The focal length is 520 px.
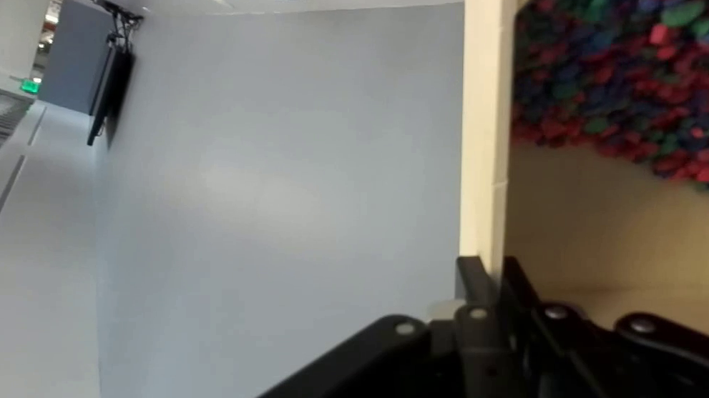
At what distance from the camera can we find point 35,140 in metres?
4.53

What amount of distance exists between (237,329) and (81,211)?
2723 millimetres

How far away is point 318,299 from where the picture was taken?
0.86 metres

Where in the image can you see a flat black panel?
(111, 96)

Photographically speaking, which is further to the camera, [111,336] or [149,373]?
[111,336]

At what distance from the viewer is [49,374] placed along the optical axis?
1.97m

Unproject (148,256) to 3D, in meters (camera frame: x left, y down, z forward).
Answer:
(0.746, 0.214, 1.974)

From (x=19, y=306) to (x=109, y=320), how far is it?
1.344 ft

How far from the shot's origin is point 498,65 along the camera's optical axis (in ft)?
0.47

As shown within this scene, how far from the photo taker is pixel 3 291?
2.45 m

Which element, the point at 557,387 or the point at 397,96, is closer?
the point at 557,387

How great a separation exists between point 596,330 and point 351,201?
0.73 meters

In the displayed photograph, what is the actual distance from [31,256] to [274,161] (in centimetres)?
222.4

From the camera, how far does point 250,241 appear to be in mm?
1181

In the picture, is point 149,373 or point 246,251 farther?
point 149,373

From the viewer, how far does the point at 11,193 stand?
3.48 meters

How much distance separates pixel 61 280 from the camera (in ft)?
8.59

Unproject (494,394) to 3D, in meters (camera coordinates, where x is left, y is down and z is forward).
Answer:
(-0.024, 0.034, 0.087)
